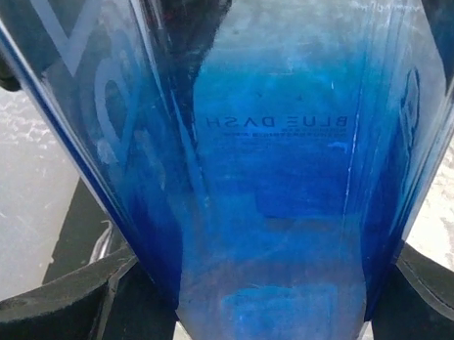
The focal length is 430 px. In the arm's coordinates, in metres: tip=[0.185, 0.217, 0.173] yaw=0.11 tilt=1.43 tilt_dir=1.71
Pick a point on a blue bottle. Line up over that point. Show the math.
Blue bottle: at (245, 73)
Going straight down, the gripper lands at: (340, 331)
Offset right in the image ≈ 0.019 m, after correcting for the viewing angle (in raw pixels, the point is left of the landing spot)
Offset up in the image ≈ -0.016 m, after correcting for the viewing angle (in raw pixels, the point is above the landing spot)
Image right, in the arm's axes = (cos(yaw), sin(yaw)) = (cos(0.11), sin(0.11)) = (0.994, 0.110)
Image up, in the arm's axes = (-sin(yaw), cos(yaw)) = (-0.110, 0.994)
Move = offset right × image right + offset up × image up = 0.019 × (0.994, 0.110) + (-0.016) × (-0.110, 0.994) = (0.021, -0.014) m
Goal = tip + move = (0.185, 0.217) + (0.021, -0.014) = (0.206, 0.203) m
Distance to move = √(0.021² + (-0.014)²) = 0.025 m
Already lined up (within 0.02 m)? 0.025 ≥ 0.02, so no
